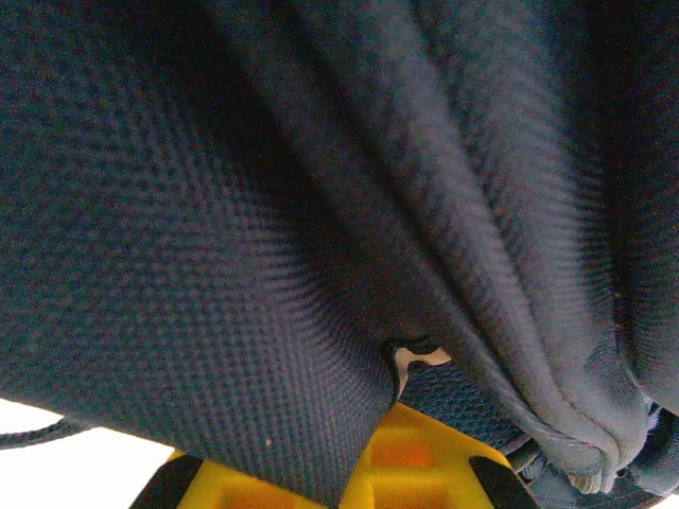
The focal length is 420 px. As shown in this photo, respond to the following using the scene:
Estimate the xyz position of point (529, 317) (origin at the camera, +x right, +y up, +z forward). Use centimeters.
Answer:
(3.2, -1.0, 6.8)

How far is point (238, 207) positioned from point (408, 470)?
4.5 cm

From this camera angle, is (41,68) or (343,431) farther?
(343,431)

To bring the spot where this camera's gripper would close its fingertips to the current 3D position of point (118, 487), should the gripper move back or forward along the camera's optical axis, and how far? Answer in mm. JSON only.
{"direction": "forward", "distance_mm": 63}

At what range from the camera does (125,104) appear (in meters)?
0.043

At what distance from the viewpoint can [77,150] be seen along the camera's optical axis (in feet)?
0.135

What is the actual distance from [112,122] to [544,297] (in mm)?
65

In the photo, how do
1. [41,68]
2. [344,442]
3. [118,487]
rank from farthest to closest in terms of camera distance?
[118,487], [344,442], [41,68]

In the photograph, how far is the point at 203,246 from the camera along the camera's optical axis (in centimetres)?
4.8

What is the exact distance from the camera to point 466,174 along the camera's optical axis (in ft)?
0.172

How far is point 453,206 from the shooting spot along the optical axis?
5.4cm

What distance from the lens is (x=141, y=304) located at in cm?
4.5

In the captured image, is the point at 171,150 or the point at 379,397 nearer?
the point at 171,150

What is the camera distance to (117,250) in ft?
0.145

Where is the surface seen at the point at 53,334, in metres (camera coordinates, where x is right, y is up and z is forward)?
(-0.029, -0.008, 0.042)

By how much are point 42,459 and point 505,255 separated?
160 mm

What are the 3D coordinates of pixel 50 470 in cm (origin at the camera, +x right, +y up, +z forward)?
(-9.6, -7.2, 14.1)

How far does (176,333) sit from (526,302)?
0.052 meters

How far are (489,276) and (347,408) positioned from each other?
28mm

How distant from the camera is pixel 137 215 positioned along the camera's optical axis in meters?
0.045

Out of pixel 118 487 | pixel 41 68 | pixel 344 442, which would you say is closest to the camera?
pixel 41 68

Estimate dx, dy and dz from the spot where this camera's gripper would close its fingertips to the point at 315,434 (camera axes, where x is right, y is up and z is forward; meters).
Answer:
(-0.003, 0.010, -0.037)

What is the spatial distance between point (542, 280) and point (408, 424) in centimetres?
3.3

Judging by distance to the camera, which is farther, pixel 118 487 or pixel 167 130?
pixel 118 487

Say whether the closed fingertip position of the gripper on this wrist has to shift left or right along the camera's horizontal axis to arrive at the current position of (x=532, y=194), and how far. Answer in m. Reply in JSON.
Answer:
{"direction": "right", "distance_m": 0.026}

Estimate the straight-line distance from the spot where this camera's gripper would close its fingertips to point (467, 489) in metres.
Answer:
0.041

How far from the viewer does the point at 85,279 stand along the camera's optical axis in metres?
0.044
